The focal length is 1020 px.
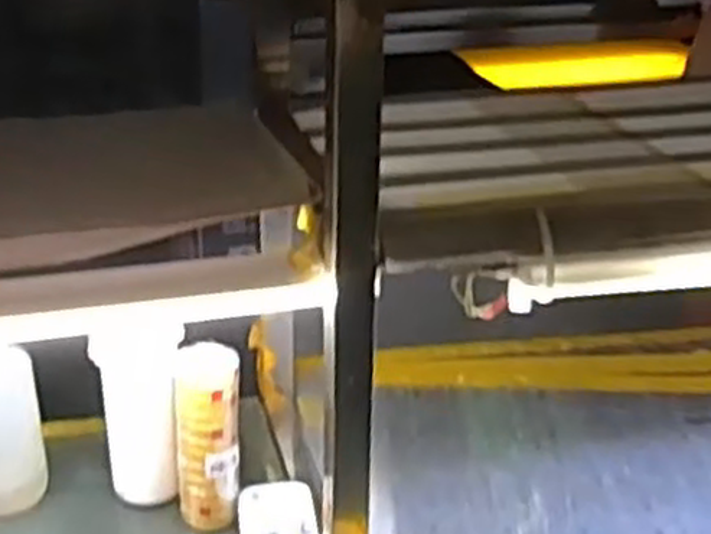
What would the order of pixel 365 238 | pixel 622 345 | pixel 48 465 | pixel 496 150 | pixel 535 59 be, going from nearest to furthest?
pixel 365 238 < pixel 496 150 < pixel 48 465 < pixel 622 345 < pixel 535 59

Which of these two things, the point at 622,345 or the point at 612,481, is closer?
the point at 612,481

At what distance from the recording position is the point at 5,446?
2.790 feet

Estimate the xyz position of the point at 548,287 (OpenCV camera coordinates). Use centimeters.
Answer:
(13.2, 1.4, 71.2)

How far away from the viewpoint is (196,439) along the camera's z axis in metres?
0.820

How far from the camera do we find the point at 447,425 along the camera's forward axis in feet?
3.250

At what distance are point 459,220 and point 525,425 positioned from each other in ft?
1.191

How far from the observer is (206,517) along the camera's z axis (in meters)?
0.851

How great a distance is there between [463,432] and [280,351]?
19.4 centimetres

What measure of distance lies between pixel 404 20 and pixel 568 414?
141.0 centimetres

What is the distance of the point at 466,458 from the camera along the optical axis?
0.956 m

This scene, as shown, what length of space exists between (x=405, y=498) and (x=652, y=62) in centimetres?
132.8

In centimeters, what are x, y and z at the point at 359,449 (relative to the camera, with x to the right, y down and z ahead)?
(0.3, 13.4, 75.4)

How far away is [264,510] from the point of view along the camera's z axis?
0.854 m

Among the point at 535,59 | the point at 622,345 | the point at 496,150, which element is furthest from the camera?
the point at 535,59

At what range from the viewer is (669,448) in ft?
3.304

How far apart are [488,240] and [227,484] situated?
1.016 feet

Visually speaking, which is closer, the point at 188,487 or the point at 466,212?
the point at 466,212

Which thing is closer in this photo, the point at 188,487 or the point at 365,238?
the point at 365,238

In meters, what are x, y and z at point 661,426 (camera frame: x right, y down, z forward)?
(0.300, 0.157, 1.032)

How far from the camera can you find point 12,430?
0.850 m

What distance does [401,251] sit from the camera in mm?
702

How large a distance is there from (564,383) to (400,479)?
23.9cm
